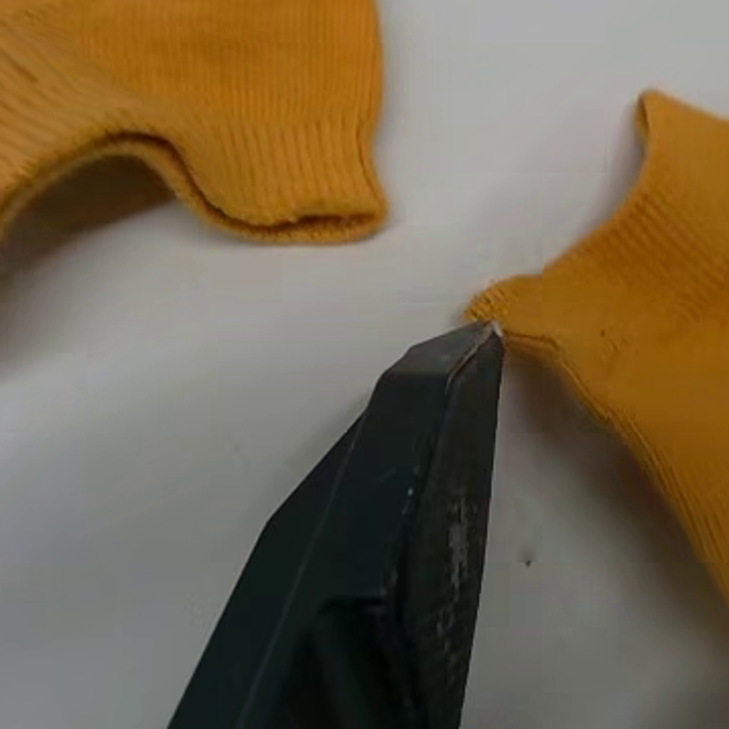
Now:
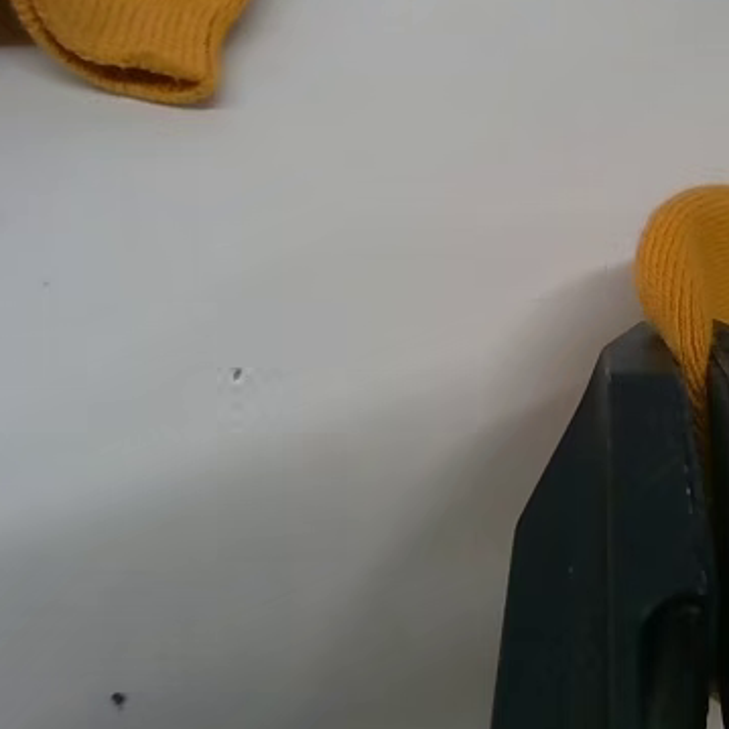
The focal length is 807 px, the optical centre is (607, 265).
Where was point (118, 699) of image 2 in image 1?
out of view
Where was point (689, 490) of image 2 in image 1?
on the gripper
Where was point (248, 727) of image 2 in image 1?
out of view
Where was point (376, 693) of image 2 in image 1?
out of view
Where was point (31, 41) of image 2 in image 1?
[165, 198]
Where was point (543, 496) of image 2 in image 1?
on the gripper
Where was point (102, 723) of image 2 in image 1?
out of view
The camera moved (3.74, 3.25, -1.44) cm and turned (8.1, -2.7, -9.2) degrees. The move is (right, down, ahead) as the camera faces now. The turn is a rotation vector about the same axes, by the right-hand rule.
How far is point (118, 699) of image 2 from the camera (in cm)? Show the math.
Match in image 1: out of view, so can't triangulate
Depth by eye: about 8.1 cm
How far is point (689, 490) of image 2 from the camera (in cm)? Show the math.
Match in image 1: it moves with the camera, so can't triangulate
Depth by eye: about 6.2 cm
